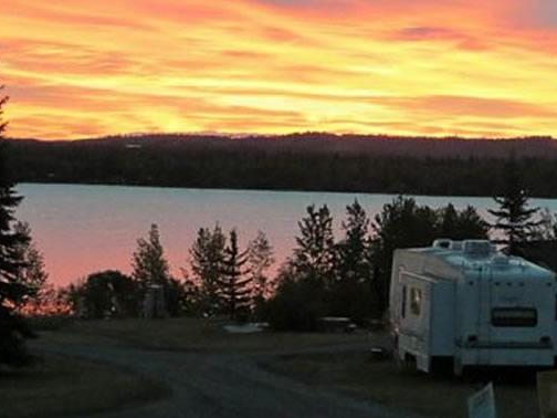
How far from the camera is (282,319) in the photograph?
3409 centimetres

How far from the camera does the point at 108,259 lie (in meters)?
77.7

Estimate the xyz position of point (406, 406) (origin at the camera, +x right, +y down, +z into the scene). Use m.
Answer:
(1.91, 2.95, 17.17)

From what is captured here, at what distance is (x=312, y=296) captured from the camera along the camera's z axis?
123 ft

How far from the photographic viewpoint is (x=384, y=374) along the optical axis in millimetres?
22407

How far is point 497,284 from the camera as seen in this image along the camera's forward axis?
778 inches

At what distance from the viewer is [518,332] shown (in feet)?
64.8

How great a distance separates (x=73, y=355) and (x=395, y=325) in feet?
27.4

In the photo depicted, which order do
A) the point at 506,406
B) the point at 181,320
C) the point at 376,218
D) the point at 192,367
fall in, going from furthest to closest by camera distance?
the point at 376,218 > the point at 181,320 > the point at 192,367 > the point at 506,406

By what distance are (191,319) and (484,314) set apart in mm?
20027

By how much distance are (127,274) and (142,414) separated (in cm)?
4733

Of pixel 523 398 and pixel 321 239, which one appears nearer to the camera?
pixel 523 398

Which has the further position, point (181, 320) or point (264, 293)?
point (264, 293)

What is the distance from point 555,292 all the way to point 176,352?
36.8 feet

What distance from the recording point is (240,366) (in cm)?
2430

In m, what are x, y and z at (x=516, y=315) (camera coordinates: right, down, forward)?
(4.11, 1.84, 19.77)

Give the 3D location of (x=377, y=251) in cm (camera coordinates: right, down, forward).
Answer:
(419, 180, 4856)

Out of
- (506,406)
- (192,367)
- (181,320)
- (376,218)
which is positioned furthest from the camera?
(376,218)

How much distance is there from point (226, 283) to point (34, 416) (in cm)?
4503

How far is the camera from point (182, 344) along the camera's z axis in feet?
99.9

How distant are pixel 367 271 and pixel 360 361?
83.9ft

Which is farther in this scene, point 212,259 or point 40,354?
point 212,259

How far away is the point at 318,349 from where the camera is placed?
27.9 m
